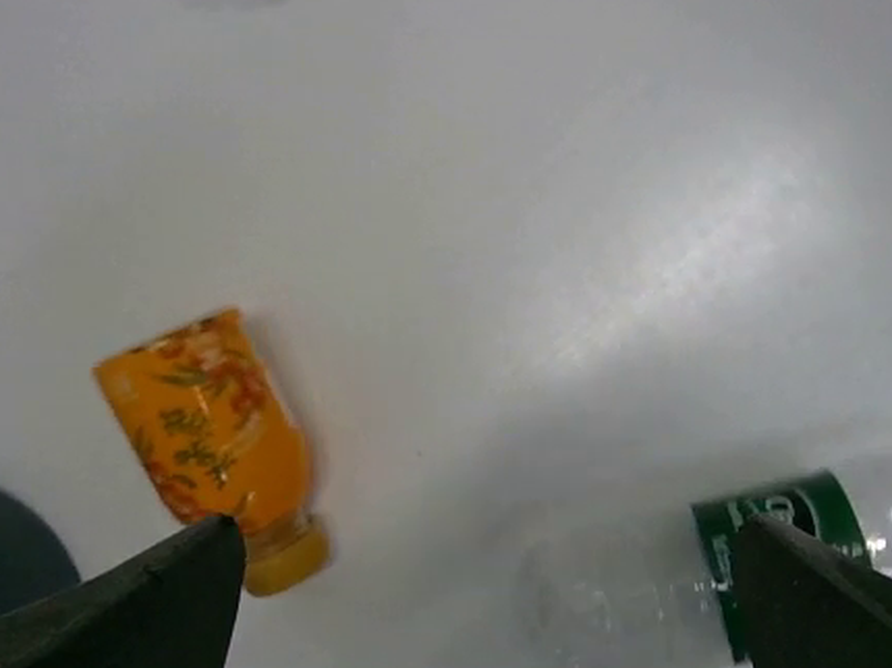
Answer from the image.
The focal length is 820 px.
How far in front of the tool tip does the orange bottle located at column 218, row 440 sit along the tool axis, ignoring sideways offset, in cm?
11.6 cm

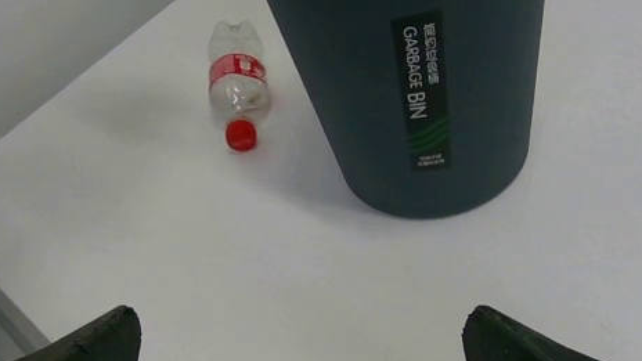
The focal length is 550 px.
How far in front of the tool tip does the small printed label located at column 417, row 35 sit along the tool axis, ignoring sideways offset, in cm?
18.6 cm

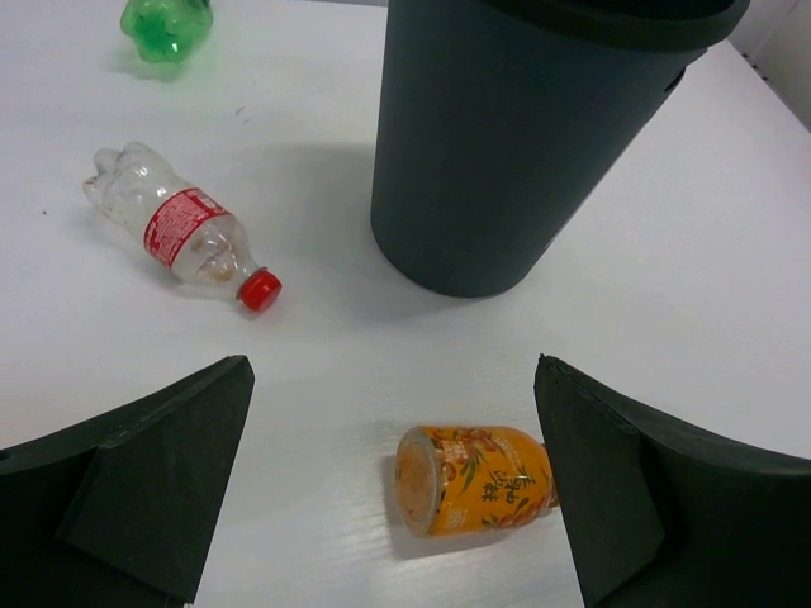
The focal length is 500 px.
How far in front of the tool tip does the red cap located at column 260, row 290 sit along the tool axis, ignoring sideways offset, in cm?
15.5 cm

